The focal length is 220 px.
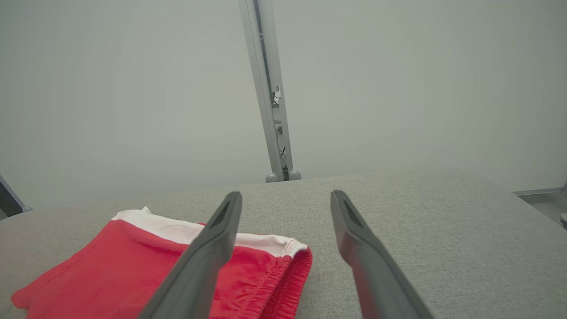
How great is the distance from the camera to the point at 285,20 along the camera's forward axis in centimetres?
56.6

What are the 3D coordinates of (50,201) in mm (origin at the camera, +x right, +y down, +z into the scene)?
(-881, 157, 784)

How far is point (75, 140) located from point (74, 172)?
12.3 centimetres

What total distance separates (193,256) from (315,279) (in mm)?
179

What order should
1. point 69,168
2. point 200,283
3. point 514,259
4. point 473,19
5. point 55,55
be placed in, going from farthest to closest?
1. point 69,168
2. point 55,55
3. point 473,19
4. point 514,259
5. point 200,283

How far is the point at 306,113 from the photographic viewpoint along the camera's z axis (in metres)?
0.65

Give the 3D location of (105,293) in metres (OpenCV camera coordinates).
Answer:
(-0.181, 0.135, 0.206)

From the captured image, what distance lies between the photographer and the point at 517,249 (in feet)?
0.71

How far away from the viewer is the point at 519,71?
0.57 metres

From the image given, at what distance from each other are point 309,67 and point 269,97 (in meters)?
0.13

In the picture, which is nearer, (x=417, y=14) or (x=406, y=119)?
(x=417, y=14)

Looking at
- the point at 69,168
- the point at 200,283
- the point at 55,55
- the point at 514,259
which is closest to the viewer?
the point at 200,283

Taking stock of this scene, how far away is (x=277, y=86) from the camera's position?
632 mm

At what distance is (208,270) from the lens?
0.219 ft

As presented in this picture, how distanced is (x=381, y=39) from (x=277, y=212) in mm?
517

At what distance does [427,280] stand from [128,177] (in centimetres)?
86.1

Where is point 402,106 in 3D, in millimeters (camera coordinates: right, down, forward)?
(333, -148, 627)

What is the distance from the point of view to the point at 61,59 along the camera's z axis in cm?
60.3

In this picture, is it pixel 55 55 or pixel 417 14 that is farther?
pixel 55 55

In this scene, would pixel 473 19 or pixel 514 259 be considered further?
pixel 473 19

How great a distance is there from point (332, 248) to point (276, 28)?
54.6 cm

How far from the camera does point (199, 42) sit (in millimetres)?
587

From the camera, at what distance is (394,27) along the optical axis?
0.56 m
